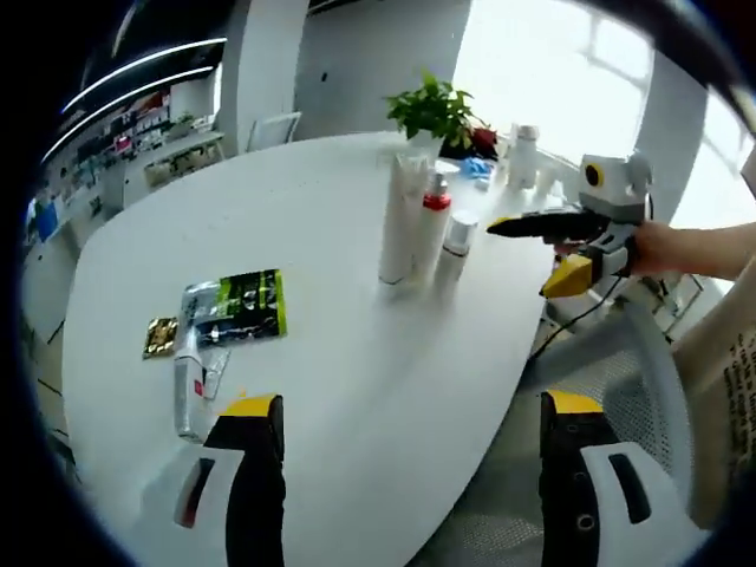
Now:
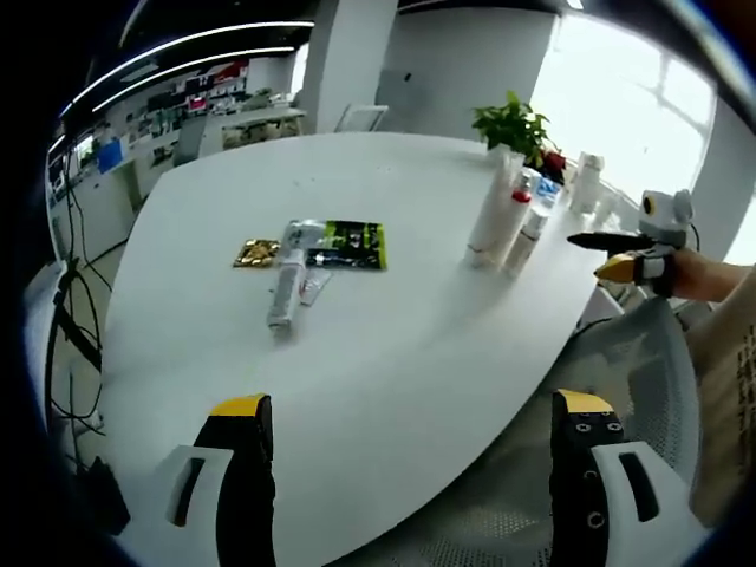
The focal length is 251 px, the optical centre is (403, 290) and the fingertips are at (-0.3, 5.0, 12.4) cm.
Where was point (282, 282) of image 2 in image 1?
[177, 383]
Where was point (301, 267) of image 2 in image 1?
[192, 358]
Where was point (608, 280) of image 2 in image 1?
[562, 297]
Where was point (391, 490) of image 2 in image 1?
out of view
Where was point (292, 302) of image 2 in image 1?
[188, 408]
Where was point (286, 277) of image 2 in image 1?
[179, 376]
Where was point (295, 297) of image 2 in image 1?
[192, 399]
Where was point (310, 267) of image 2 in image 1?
[207, 348]
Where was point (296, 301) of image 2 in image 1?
[193, 404]
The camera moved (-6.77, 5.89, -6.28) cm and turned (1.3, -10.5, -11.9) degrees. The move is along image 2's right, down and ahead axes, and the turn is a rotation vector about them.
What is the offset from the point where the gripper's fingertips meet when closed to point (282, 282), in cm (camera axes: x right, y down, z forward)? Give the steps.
Match in image 1: (177, 383)
Lens distortion: too large to triangulate
Depth ~ 25.0 cm
Right of the camera ~ -13.1 cm
Down from the camera ~ -0.8 cm
Offset = (right, down, depth) - fingertips = (-13.1, -0.8, 25.0) - (-0.3, 5.0, 12.4) = (-12.8, -5.8, 12.6) cm
If I closed now, would that point be between the fingertips? no
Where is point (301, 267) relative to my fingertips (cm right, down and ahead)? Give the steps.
Match in image 1: (192, 358)
Lens distortion: too large to triangulate
Depth ~ 27.3 cm
Right of the camera ~ -11.7 cm
Down from the camera ~ -2.6 cm
Offset = (right, down, depth) - fingertips = (-11.7, -2.6, 27.3) - (-0.3, 5.0, 12.4) = (-11.4, -7.6, 14.9) cm
If I closed now, would that point be between the fingertips? no
